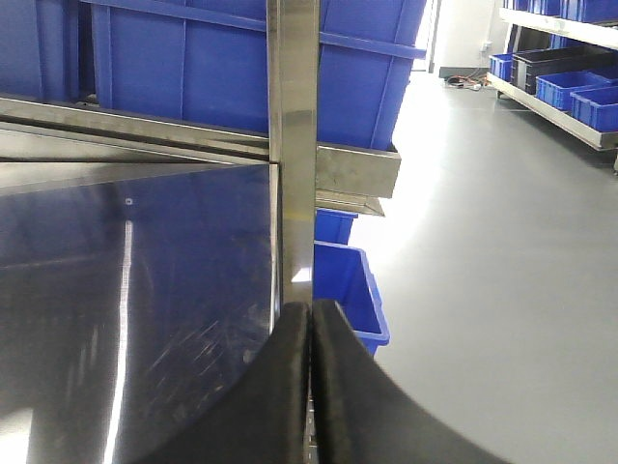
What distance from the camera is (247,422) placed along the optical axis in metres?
0.067

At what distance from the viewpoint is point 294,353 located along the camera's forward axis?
9.0 cm

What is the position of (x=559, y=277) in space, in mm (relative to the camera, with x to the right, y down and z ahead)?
(949, 243, 1841)

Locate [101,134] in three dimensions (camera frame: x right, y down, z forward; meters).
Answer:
(-0.292, -0.112, 0.677)

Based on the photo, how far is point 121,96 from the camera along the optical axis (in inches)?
27.91

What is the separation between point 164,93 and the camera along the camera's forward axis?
0.708 m

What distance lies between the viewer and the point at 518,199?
8.200ft

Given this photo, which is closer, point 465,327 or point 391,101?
point 391,101

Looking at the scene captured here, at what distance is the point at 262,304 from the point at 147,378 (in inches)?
4.00

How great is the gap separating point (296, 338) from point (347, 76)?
0.651 metres

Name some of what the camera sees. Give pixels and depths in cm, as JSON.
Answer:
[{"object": "smaller blue bin", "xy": [343, 290], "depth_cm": 130.5}, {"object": "steel post", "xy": [293, 145], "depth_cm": 64.4}]

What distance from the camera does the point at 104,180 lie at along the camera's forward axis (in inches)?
23.27

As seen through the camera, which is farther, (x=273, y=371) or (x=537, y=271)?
(x=537, y=271)

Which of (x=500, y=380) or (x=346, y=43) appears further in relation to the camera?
(x=500, y=380)

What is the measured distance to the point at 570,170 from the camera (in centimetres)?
287.2

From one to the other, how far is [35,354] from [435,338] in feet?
4.418

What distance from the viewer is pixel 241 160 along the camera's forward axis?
679 millimetres

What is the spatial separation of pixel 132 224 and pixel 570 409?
126.4 centimetres
